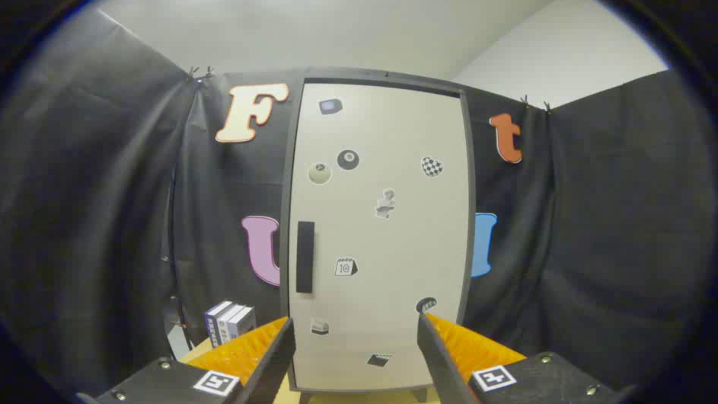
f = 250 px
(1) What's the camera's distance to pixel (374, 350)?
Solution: ~0.437 metres.
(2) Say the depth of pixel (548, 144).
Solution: ~0.992 metres.
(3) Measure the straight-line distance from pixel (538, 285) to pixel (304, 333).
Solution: ~1.140 metres.
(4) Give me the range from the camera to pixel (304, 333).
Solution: ~0.427 metres.
